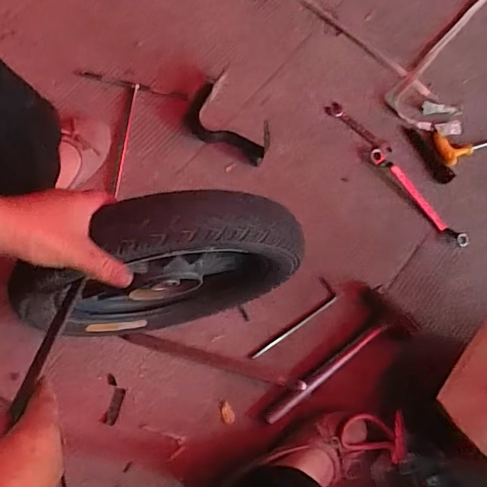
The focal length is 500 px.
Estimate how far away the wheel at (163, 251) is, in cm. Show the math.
Opposite edges: (7, 292), (303, 231)
Real size across the line of sight ≈ 36.2 cm
Apparent size = √((303 - 7)² + (292 - 231)²) = 302 px
Depth = focal length × real size / apparent size = 500 × 36.2 / 302 = 59.9 cm
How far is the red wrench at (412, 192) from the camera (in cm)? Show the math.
Opposite edges: (371, 150), (465, 247)
Real size across the line of sight ≈ 23.9 cm
Apparent size = √((465 - 371)² + (247 - 150)²) = 135 px
Depth = focal length × real size / apparent size = 500 × 23.9 / 135 = 88.5 cm
